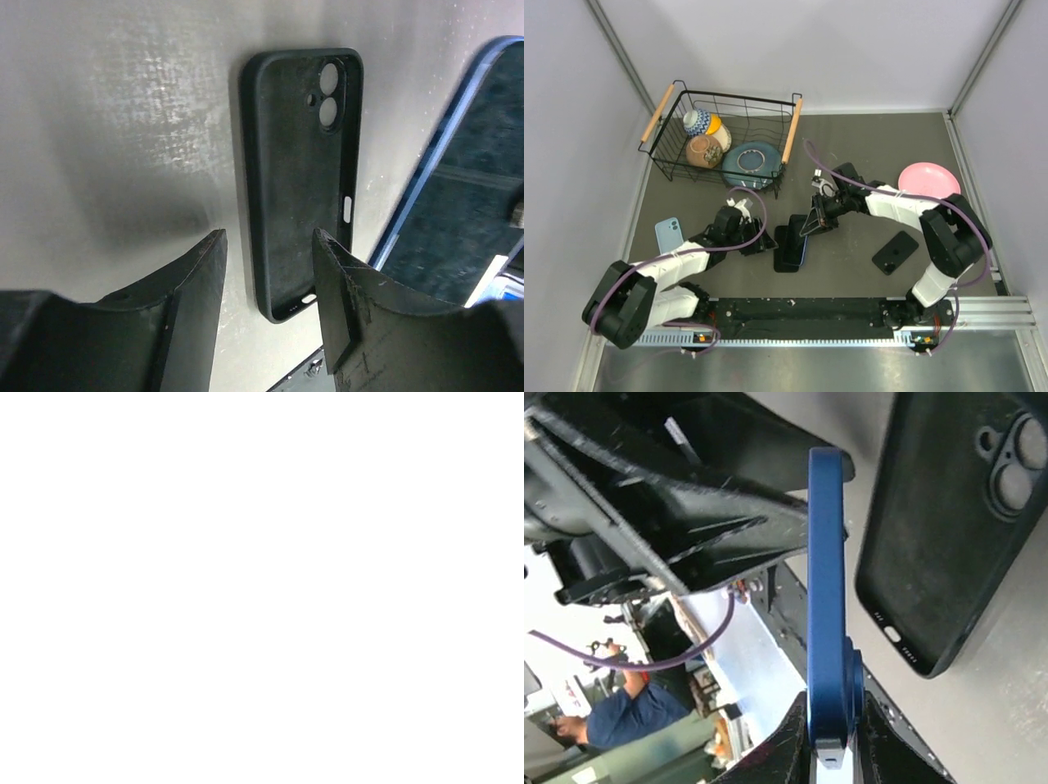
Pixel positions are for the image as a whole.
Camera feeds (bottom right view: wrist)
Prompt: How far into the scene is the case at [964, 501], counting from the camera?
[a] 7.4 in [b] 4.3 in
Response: a

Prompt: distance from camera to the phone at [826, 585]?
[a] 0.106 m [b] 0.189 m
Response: a

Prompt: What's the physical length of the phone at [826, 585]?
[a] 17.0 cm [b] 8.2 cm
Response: b

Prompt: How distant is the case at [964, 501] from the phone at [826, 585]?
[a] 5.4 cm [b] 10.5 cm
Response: b

